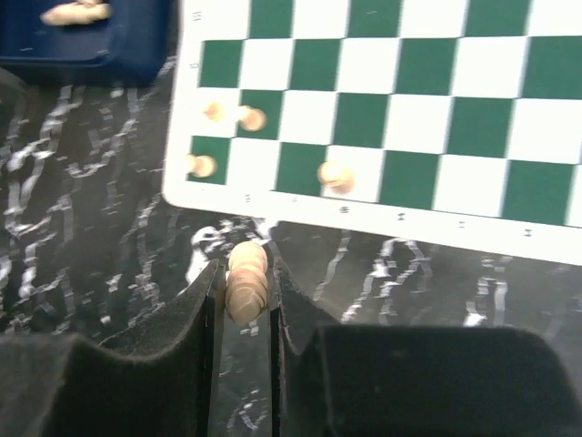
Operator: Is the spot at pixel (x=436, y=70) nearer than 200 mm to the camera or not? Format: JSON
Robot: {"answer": false}
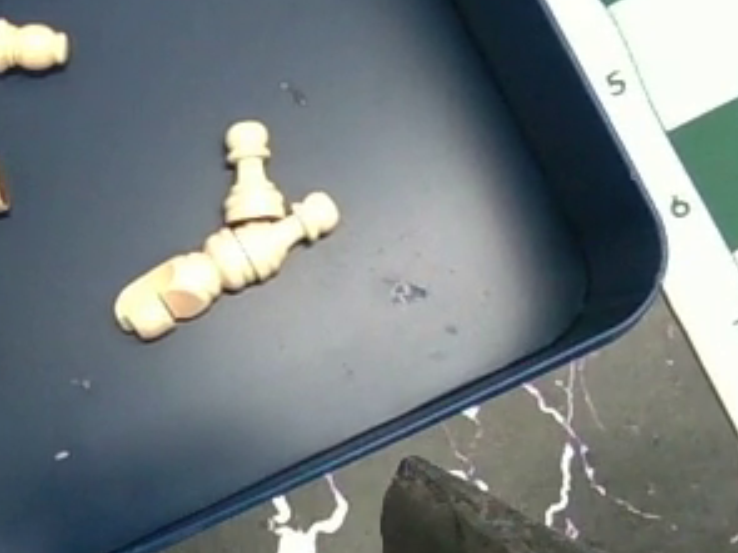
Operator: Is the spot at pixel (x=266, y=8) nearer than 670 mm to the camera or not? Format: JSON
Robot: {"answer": true}
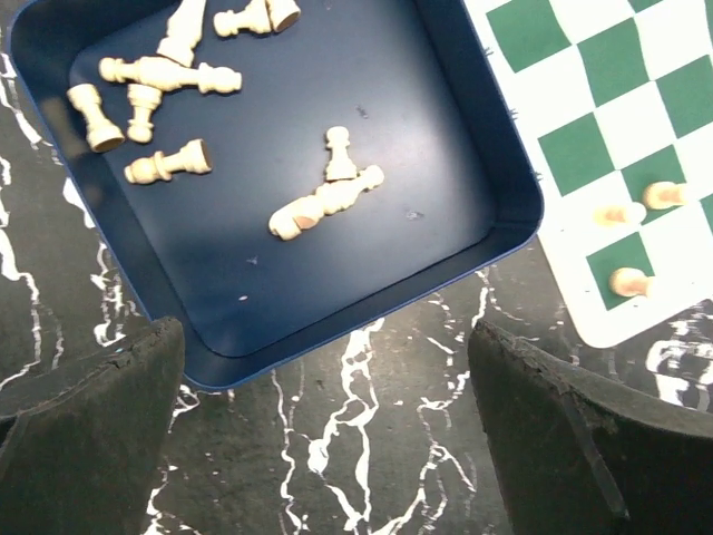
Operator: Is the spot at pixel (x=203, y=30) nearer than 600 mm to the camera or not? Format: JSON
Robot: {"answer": true}
